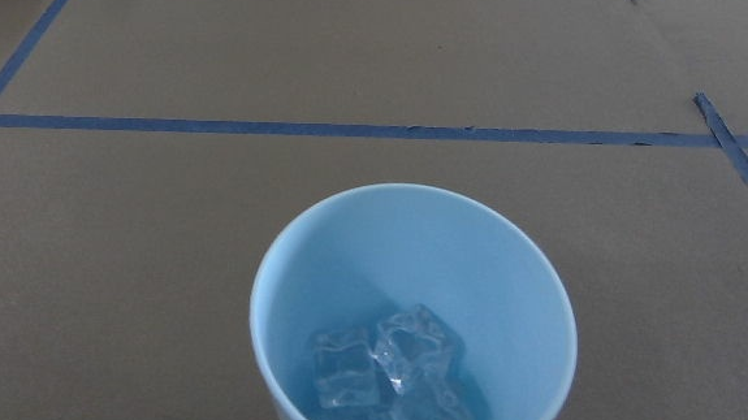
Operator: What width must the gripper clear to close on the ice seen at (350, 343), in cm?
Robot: 2.0 cm
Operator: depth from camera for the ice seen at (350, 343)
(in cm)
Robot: 20.9 cm
